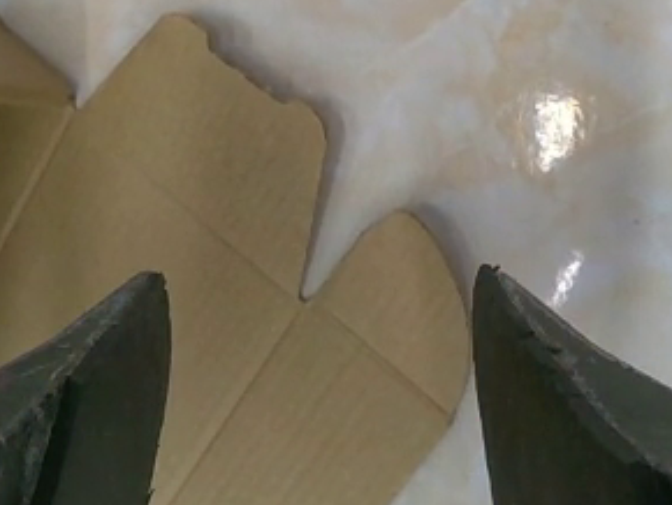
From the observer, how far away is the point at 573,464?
90 millimetres

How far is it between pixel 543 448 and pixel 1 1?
234 mm

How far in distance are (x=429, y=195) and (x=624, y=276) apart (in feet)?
0.17

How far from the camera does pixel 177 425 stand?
0.880 feet

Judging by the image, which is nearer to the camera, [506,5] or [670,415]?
[670,415]

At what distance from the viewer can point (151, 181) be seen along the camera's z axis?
25.9 centimetres

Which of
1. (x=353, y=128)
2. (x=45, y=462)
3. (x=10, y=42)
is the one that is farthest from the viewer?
(x=10, y=42)

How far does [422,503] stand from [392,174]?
86 mm

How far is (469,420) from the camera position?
9.20 inches

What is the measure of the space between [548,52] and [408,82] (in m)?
0.04

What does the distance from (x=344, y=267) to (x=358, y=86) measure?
47 millimetres

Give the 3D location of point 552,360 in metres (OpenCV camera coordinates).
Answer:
(0.025, 0.012, 0.105)

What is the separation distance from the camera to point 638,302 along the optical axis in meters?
0.21

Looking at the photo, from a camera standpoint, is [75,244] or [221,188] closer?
[221,188]

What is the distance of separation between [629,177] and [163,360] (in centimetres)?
11.9

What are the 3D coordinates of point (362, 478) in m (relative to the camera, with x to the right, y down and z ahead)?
(0.007, 0.059, 0.247)

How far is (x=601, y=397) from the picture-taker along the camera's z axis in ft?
0.31

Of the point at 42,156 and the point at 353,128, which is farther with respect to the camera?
the point at 42,156

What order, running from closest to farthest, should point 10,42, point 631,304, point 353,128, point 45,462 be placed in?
point 45,462, point 631,304, point 353,128, point 10,42

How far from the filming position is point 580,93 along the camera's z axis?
8.26 inches

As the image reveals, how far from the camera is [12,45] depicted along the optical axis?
26.3 cm

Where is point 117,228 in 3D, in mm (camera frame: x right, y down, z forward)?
(-64, -8, 267)

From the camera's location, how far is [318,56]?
0.768ft
